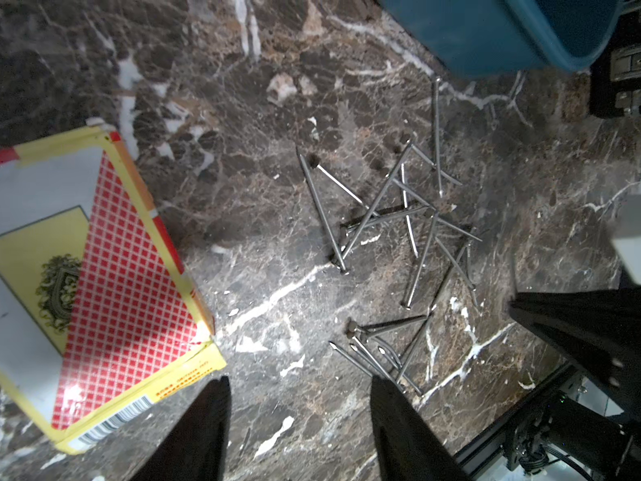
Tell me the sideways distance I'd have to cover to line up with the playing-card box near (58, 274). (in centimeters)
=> That's 8cm left.
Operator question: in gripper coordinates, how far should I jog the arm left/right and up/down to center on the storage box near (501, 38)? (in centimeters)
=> Shift 10cm right and 11cm up.
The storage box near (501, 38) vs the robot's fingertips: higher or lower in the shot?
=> In the shot, the storage box near (501, 38) appears higher than the robot's fingertips.
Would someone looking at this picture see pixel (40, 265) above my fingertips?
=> Yes.
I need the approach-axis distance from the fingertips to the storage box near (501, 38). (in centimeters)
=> 10cm in the pointing direction.
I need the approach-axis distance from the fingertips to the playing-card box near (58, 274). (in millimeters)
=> About 16mm along the axis.
